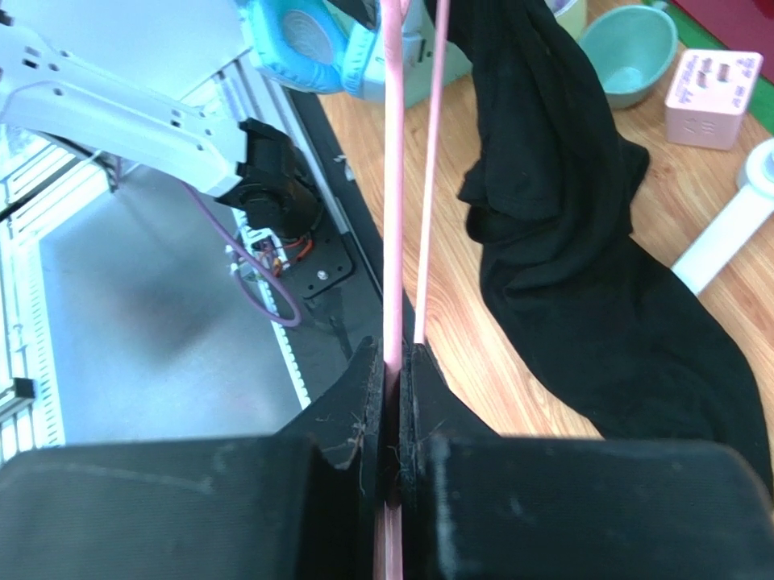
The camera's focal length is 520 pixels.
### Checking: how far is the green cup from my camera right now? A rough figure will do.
About 508 mm.

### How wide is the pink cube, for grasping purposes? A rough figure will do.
About 62 mm.

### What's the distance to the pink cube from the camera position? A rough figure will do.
About 437 mm.

